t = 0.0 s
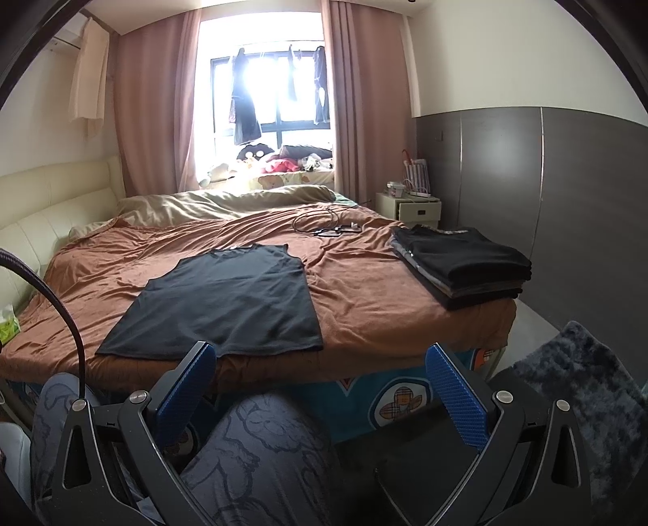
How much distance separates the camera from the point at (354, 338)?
Approx. 37.2 cm.

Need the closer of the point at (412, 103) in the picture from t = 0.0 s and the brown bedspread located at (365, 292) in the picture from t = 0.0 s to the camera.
The brown bedspread located at (365, 292) in the picture from t = 0.0 s.

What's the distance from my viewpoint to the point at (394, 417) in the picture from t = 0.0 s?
Approx. 43.8 cm.

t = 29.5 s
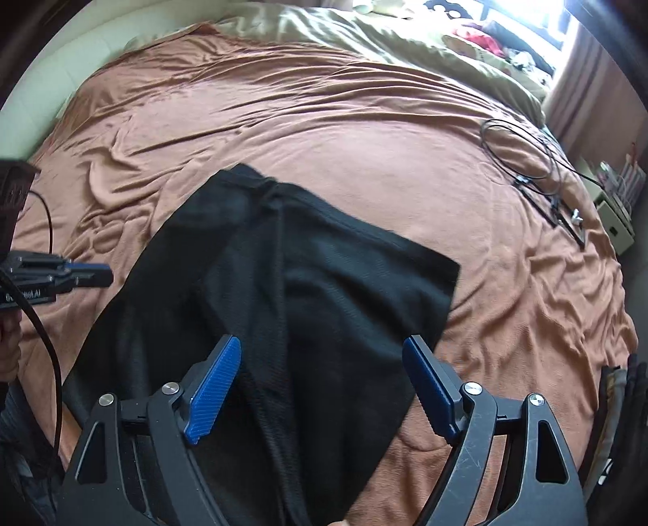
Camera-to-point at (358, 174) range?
Approx. 24.4 cm.

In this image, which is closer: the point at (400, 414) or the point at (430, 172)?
The point at (400, 414).

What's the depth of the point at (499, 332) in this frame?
Approx. 17.2 cm.

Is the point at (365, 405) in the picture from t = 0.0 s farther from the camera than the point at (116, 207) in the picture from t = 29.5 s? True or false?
True.

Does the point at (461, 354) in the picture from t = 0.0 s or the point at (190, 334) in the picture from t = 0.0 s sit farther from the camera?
The point at (461, 354) in the picture from t = 0.0 s.

